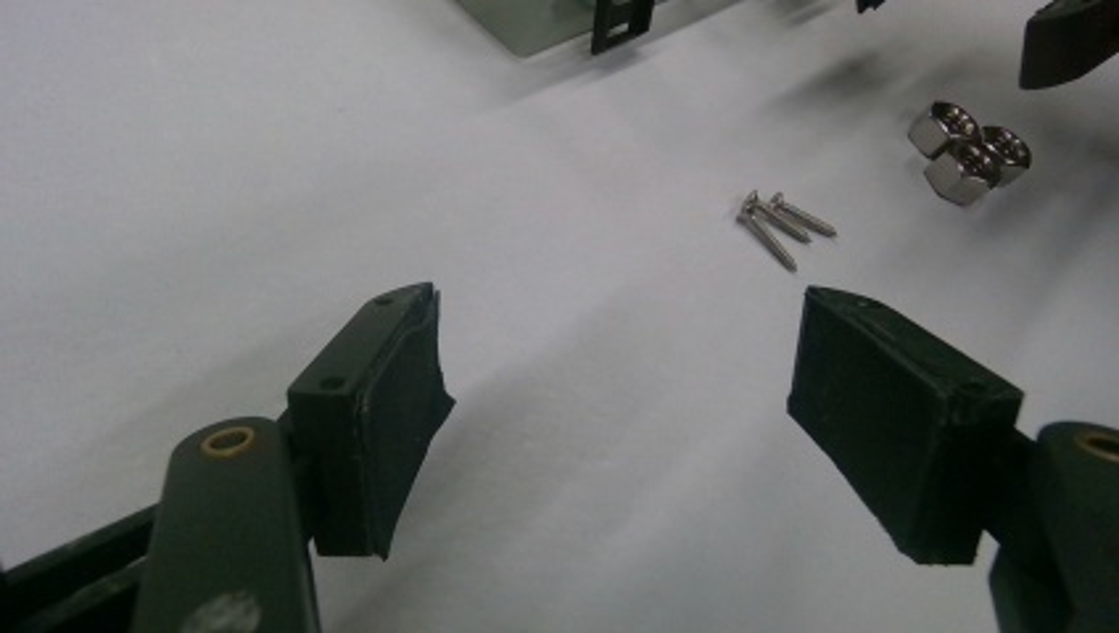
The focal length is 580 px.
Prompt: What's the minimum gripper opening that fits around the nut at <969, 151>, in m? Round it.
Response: 0.02 meters.

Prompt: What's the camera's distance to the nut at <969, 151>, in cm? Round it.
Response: 21 centimeters.

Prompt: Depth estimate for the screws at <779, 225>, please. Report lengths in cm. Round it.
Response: 18 centimeters.

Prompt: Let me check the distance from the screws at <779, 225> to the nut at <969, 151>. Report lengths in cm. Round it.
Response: 9 centimeters.

